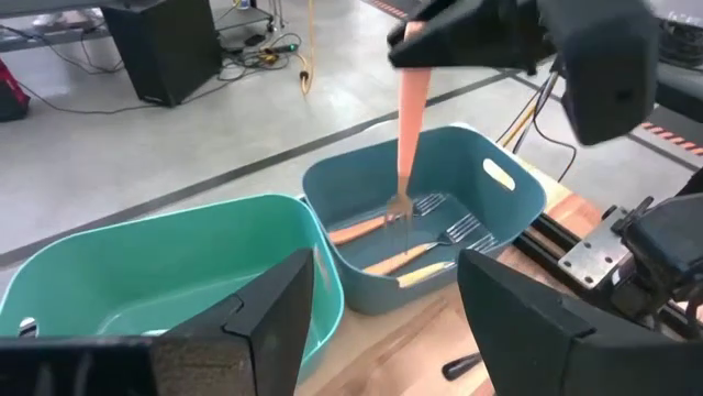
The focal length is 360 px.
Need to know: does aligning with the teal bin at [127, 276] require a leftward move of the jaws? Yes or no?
yes

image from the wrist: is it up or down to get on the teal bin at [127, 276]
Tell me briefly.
Down, in the camera frame.

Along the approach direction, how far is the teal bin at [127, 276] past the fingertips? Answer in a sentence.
That'd be 0.244 metres.

